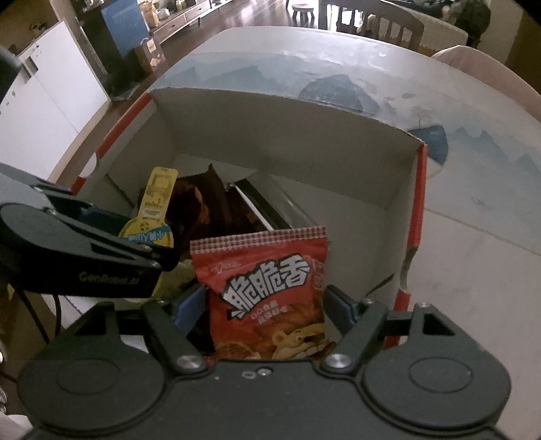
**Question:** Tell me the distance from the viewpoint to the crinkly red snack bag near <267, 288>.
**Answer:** 16.0 centimetres

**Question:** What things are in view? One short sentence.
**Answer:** A black gripper, an open box with a red snack bag and other items inside, a table, and chairs in the background.

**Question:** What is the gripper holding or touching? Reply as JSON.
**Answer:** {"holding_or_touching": "red snack bag"}

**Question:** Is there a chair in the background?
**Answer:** Yes, beyond the table.

